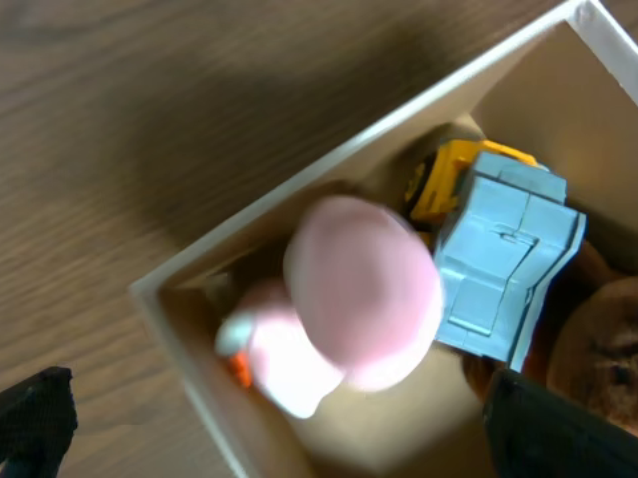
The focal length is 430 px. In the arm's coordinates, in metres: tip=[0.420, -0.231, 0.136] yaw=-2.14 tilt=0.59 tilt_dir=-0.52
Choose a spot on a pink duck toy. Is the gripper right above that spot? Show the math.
Pink duck toy: at (327, 331)
Where the gripper would land: (277, 350)
Error right in the picture ≈ 0.017 m
Error up in the picture ≈ 0.010 m
Picture right, in the arm's axes = (cos(yaw), sin(yaw)) = (cos(-2.14), sin(-2.14)) = (-0.539, -0.842)
Picture up, in the arm's axes = (-sin(yaw), cos(yaw)) = (0.842, -0.539)
Move = error right · picture right + error up · picture up = 0.017 · (-0.539, -0.842) + 0.010 · (0.842, -0.539) = (-0.001, -0.020) m
New position = tip + move = (0.420, -0.231) + (-0.001, -0.020) = (0.419, -0.251) m
Distance to move = √((-0.001)² + (-0.020)²) = 0.02002 m
Lined up (within 0.02 m)? 0.02002 ≥ 0.02, so no
